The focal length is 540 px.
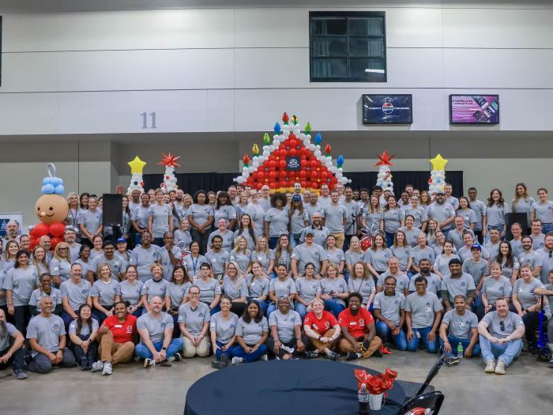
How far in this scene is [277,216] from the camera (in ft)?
31.9

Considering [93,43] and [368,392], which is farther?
[93,43]

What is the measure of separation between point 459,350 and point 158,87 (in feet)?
32.4

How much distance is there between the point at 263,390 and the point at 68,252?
209 inches

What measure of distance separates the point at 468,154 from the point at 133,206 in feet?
31.0

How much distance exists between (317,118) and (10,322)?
867 cm

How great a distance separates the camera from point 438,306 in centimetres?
798

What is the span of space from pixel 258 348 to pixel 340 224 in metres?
3.29

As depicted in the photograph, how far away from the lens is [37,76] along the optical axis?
46.0 ft

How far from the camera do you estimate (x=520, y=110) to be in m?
14.1

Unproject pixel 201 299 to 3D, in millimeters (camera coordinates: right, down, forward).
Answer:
(-1137, 1395, 8189)

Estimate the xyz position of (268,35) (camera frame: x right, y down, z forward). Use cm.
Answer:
(-19, -440, 1398)

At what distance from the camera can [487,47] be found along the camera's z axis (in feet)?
46.3

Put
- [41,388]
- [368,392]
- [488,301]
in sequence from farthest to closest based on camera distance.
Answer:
[488,301]
[41,388]
[368,392]

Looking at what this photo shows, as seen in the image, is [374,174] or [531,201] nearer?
[531,201]

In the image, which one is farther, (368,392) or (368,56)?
(368,56)

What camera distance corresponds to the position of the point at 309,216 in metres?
9.92

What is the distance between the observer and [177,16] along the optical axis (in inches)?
551

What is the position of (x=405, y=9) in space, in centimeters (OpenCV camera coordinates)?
(336, -513, 1411)

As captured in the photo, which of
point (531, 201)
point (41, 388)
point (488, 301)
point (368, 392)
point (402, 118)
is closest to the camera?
point (368, 392)

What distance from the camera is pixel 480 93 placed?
14052mm

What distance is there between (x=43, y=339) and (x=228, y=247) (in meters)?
3.24

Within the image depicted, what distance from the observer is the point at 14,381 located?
694 centimetres
